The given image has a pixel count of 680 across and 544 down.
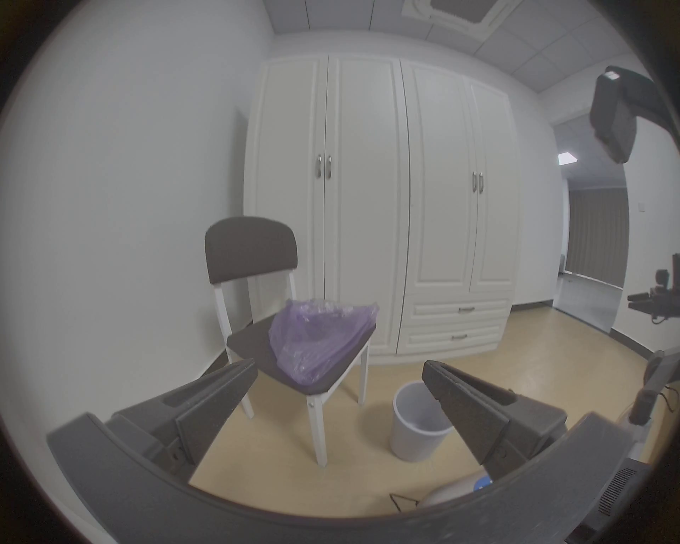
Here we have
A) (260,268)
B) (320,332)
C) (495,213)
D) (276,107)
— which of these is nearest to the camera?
(320,332)

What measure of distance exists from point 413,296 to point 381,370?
459 mm

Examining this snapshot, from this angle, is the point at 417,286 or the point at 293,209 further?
the point at 417,286

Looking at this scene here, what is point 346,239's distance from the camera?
2.749ft

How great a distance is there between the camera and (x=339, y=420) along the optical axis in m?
0.638

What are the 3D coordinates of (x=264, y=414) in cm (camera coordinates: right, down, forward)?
(-32.8, 61.7, 63.9)

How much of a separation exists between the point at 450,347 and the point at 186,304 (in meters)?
1.435

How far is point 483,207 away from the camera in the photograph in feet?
2.616

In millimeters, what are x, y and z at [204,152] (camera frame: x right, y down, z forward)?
(-699, -624, 709)

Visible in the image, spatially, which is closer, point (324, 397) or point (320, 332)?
point (324, 397)

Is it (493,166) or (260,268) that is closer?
(260,268)

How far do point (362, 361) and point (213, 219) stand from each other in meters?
1.022

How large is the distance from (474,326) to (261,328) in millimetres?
1152

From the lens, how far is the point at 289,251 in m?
0.742

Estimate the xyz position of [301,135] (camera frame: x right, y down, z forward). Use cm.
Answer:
(-18.2, -64.8, 73.2)

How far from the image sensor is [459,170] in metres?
0.759

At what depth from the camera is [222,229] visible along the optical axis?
48.8 cm

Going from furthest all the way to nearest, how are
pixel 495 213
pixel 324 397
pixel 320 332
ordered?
pixel 495 213, pixel 320 332, pixel 324 397

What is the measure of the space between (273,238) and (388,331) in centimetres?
73.3

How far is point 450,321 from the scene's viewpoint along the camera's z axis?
3.062 ft

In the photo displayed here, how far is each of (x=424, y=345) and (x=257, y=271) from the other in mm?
956

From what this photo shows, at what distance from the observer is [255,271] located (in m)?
0.599

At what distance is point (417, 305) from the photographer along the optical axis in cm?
91.0
